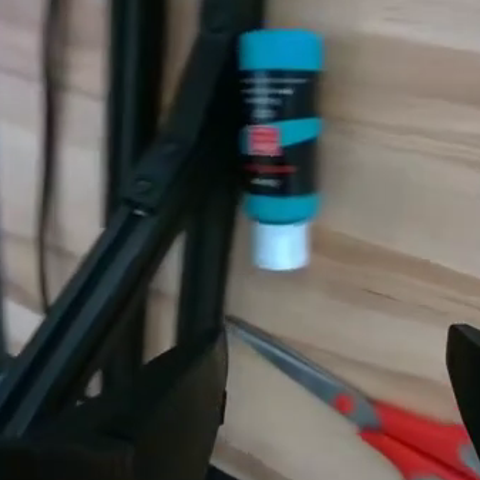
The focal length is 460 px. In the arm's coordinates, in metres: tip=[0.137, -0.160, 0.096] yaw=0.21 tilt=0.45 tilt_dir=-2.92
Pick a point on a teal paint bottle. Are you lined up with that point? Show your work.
Teal paint bottle: at (275, 143)
Spot straight below the gripper: (436, 218)
Offset right in the image ≈ -0.073 m
Offset up in the image ≈ 0.033 m
Image right, in the arm's axes = (cos(yaw), sin(yaw)) = (cos(0.21), sin(0.21)) = (0.978, 0.208)
Image up, in the arm's axes = (-sin(yaw), cos(yaw)) = (-0.208, 0.978)
Move = offset right · image right + offset up · image up = -0.073 · (0.978, 0.208) + 0.033 · (-0.208, 0.978) = (-0.078, 0.017) m
New position = tip + move = (0.137, -0.160) + (-0.078, 0.017) = (0.059, -0.143) m
Length of the move = √((-0.078)² + 0.017²) = 0.080 m
Lined up (within 0.02 m)? 0.080 ≥ 0.02, so no
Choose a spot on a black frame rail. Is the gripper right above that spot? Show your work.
Black frame rail: at (145, 214)
Spot straight below the gripper: (436, 218)
Offset right in the image ≈ -0.111 m
Offset up in the image ≈ 0.006 m
Image right, in the arm's axes = (cos(yaw), sin(yaw)) = (cos(0.21), sin(0.21)) = (0.978, 0.208)
Image up, in the arm's axes = (-sin(yaw), cos(yaw)) = (-0.208, 0.978)
Move = offset right · image right + offset up · image up = -0.111 · (0.978, 0.208) + 0.006 · (-0.208, 0.978) = (-0.110, -0.017) m
New position = tip + move = (0.137, -0.160) + (-0.110, -0.017) = (0.027, -0.177) m
Length of the move = √((-0.110)² + (-0.017)²) = 0.111 m
Lined up (within 0.02 m)? 0.111 ≥ 0.02, so no
